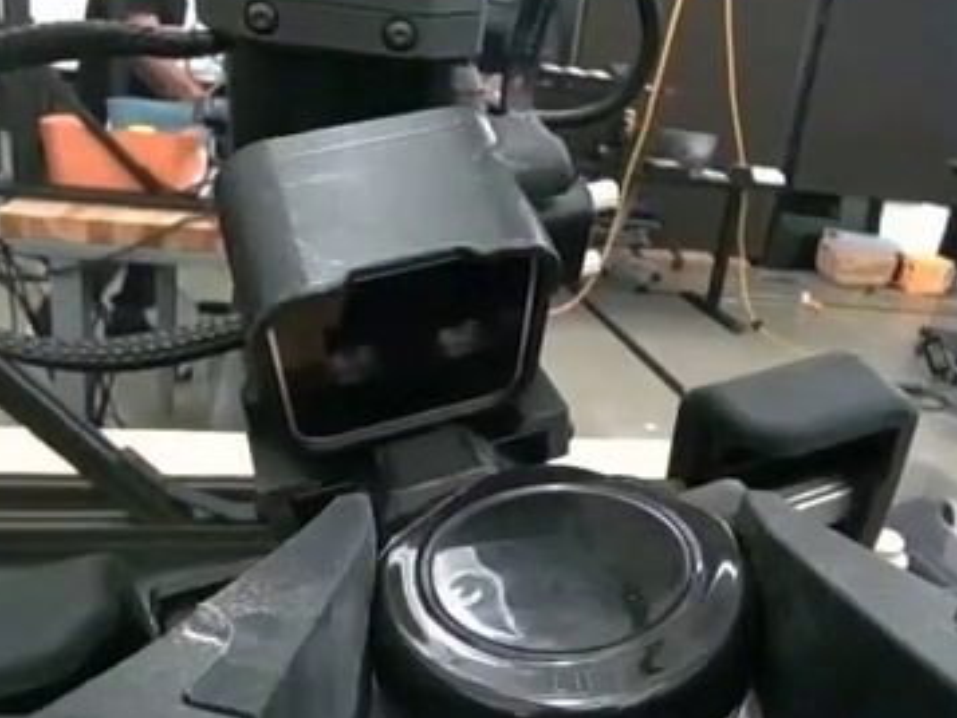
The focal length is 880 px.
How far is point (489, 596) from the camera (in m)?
0.094
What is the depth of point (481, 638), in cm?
8.9
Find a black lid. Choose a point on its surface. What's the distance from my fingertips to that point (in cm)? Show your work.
Where the fingertips would meet: pixel (572, 538), depth ≈ 10.9 cm
Black lid: pixel (561, 612), depth ≈ 9.3 cm
Ahead = object depth − fingertip depth = 9.3 − 10.9 = -1.6 cm
Right of the fingertips ≈ -0.3 cm
Down from the fingertips ≈ 0.5 cm
Distance = √(ahead² + right² + down²) = √((-1.6)² + (-0.3)² + 0.5²) = 1.7 cm
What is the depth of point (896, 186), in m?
4.970
